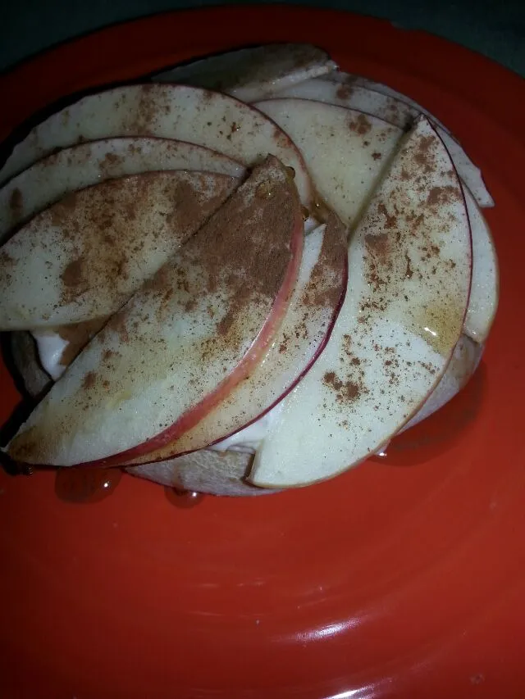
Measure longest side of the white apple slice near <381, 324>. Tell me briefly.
The longest measurement of the white apple slice near <381, 324> is around 0.066 meters.
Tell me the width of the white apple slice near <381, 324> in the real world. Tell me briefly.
The span of the white apple slice near <381, 324> from edge to edge is 0.021 meters.
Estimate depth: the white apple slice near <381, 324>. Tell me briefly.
The z-distance from the camera to the white apple slice near <381, 324> is 0.177 meters.
